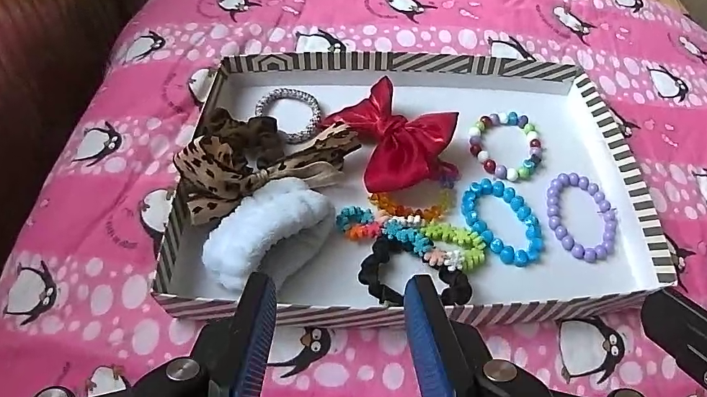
- To swap the places of the white fluffy scrunchie @ column 285, row 210 and the black scrunchie @ column 457, row 292, which way in the image must the black scrunchie @ column 457, row 292 move, right or left?
= left
- If you cut the photo vertically between the white fluffy scrunchie @ column 285, row 210 and the red satin bow @ column 405, row 158, would the red satin bow @ column 405, row 158 be on the right-hand piece?
= yes
